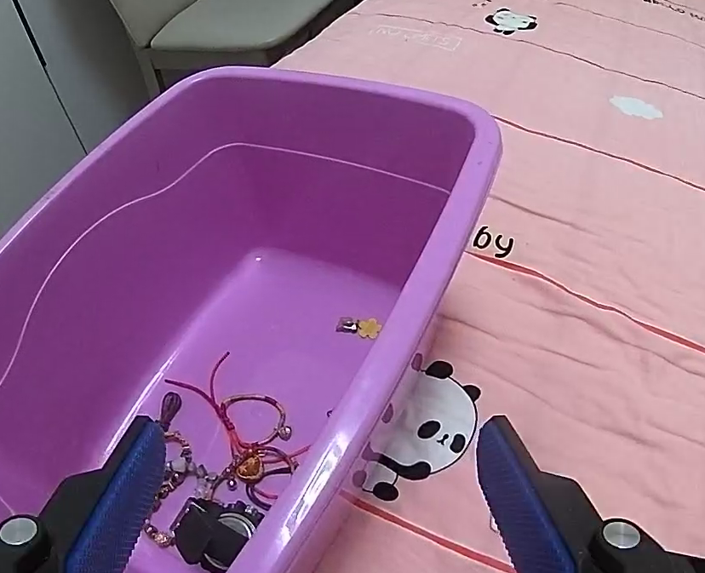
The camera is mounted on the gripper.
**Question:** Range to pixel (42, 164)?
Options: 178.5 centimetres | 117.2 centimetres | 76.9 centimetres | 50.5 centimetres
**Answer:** 117.2 centimetres

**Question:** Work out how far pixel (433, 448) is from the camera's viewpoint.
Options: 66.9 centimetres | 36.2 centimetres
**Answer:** 36.2 centimetres

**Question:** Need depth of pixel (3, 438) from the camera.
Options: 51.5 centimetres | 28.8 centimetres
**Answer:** 28.8 centimetres

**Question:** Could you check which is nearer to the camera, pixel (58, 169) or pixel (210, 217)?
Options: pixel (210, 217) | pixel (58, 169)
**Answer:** pixel (210, 217)

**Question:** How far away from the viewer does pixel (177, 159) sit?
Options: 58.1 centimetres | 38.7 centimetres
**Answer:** 38.7 centimetres

